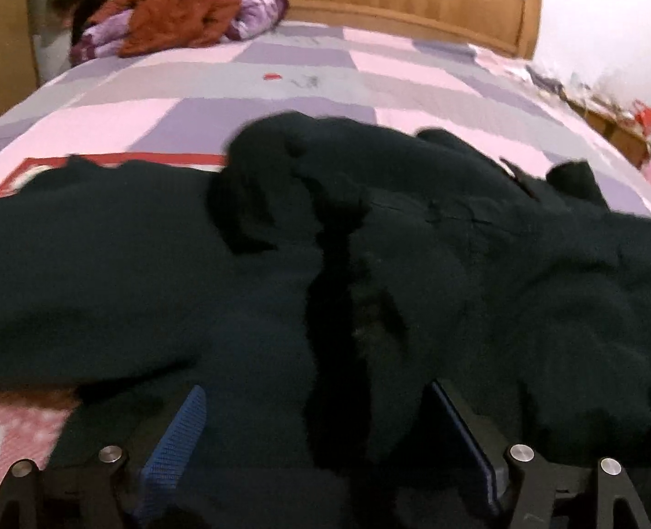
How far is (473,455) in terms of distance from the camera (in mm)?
62

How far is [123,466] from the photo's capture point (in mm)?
49

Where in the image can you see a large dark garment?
(360,273)

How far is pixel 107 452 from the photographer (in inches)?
2.01

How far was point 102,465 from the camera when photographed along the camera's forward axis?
0.149ft

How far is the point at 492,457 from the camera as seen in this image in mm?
57
